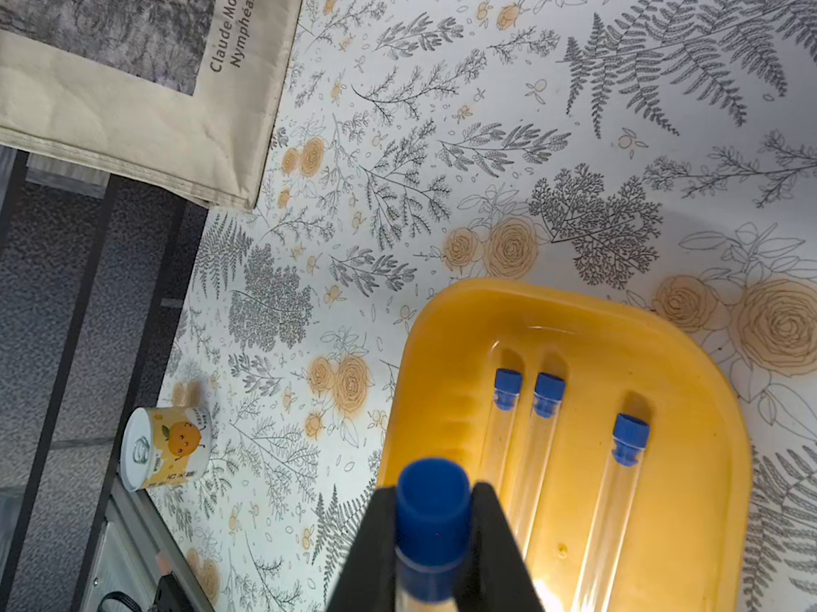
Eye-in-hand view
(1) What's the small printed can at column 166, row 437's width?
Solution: 8.6 centimeters
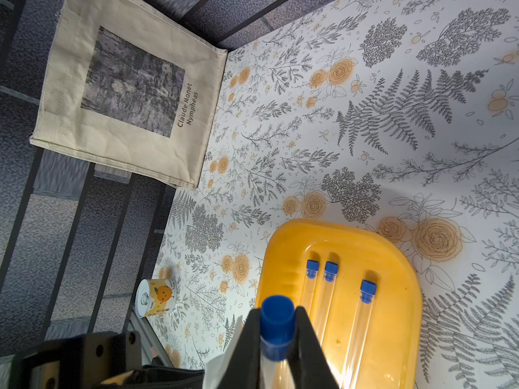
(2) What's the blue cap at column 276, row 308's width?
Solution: 1.3 centimeters
